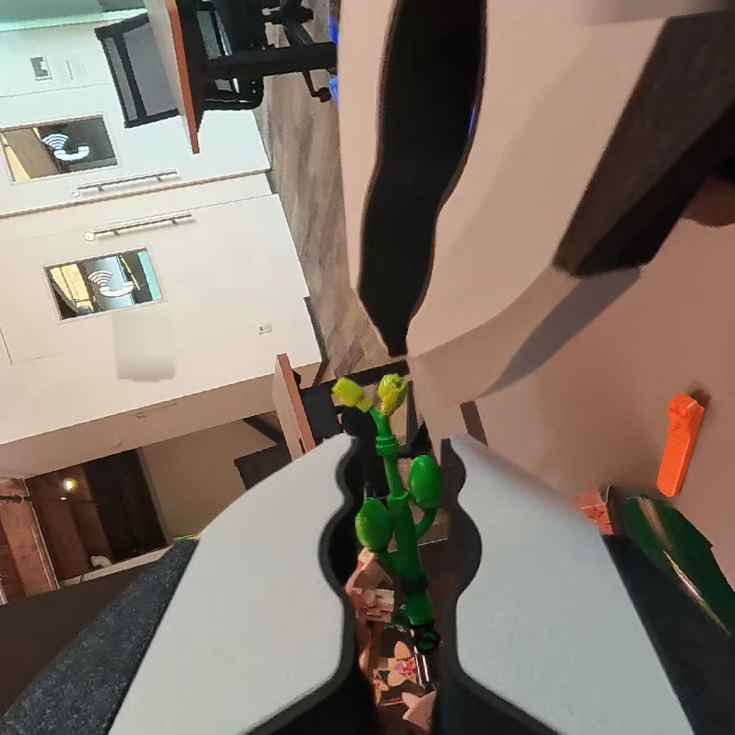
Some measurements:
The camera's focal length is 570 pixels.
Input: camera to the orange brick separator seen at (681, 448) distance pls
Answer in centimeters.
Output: 33 cm.
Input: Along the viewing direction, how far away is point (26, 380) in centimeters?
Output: 465 cm.
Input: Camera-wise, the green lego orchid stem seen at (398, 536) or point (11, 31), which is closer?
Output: The green lego orchid stem seen at (398, 536).
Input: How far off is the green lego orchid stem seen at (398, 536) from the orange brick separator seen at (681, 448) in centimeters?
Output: 26 cm.
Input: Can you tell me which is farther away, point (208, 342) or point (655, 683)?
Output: Point (208, 342).
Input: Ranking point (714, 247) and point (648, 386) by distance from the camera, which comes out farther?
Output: Point (648, 386).
